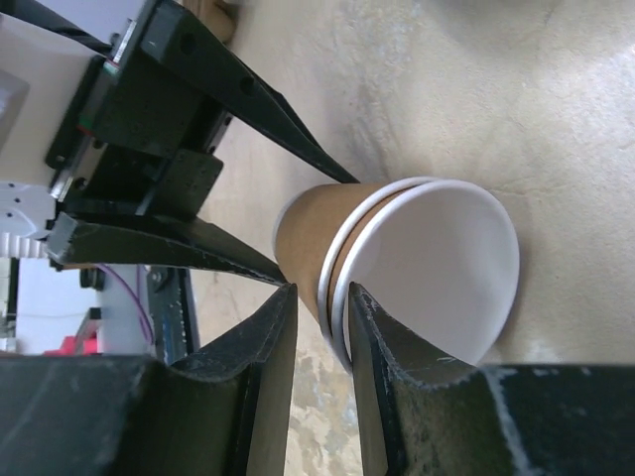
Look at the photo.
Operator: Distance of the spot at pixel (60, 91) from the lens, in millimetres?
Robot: 144
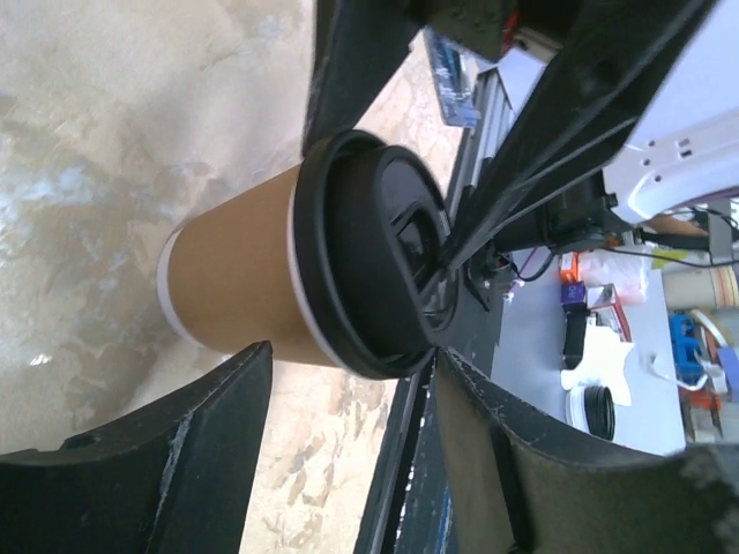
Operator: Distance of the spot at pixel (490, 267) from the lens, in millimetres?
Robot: 495
